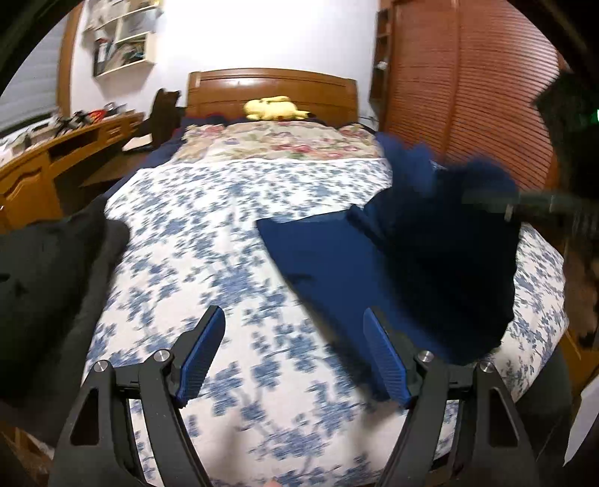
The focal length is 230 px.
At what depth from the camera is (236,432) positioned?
129mm

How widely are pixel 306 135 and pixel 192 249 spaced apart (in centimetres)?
124.0

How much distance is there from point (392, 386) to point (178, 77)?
86.69 inches

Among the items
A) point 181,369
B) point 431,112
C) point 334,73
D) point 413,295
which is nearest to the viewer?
point 181,369

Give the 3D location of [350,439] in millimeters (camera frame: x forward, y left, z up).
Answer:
(132, -44, -143)

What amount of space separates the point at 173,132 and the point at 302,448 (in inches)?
66.81

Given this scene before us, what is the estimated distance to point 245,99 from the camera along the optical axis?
4.975 feet

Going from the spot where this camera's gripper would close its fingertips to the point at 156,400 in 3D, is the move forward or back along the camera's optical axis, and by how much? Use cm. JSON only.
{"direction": "back", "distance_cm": 7.6}

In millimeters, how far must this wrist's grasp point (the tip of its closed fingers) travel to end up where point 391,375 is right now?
68

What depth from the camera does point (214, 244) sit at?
1.175ft

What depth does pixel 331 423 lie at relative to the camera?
0.143m

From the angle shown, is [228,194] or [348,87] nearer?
[228,194]

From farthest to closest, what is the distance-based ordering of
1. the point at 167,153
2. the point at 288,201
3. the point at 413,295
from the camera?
1. the point at 167,153
2. the point at 288,201
3. the point at 413,295

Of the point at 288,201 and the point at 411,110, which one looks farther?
the point at 411,110

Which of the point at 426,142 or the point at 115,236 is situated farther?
the point at 426,142

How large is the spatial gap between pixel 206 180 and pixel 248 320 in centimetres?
48.9

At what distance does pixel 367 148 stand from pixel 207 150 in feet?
2.660

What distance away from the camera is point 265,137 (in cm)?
120.7

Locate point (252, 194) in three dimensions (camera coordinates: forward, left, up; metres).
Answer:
(0.519, 0.093, 0.135)

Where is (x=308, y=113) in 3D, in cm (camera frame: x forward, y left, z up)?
(151.3, -11.5, 104.5)

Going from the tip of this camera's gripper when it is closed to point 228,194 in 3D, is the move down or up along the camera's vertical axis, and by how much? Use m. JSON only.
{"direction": "up", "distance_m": 0.171}

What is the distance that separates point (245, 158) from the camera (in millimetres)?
801

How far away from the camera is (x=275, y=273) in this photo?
310 millimetres

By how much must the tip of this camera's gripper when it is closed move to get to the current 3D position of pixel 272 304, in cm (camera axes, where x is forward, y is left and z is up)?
(13.2, 2.3, -2.5)

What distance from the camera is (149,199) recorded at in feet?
1.620

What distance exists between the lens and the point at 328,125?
1.709 m

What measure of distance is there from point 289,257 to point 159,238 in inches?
9.24
